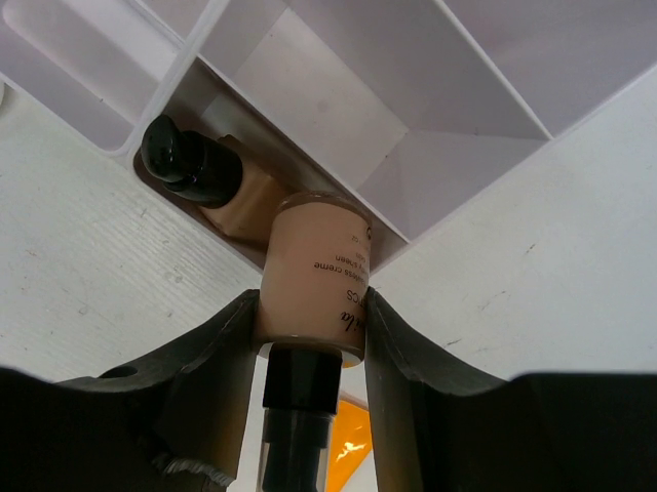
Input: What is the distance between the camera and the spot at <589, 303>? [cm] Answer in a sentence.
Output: In this image, the depth of the spot at <589, 303> is roughly 27.5 centimetres.
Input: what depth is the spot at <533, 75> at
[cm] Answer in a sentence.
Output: Looking through the camera, the spot at <533, 75> is about 14.0 centimetres away.
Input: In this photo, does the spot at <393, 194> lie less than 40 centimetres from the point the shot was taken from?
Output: Yes
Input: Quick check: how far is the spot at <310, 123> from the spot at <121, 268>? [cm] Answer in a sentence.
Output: The distance separating the spot at <310, 123> and the spot at <121, 268> is roughly 13.0 centimetres.
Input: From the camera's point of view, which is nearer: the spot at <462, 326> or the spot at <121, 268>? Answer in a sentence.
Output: Out of the spot at <462, 326> and the spot at <121, 268>, closest to the camera is the spot at <121, 268>.
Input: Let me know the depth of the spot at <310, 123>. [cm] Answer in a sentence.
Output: The distance between the lens and the spot at <310, 123> is 20.9 centimetres.
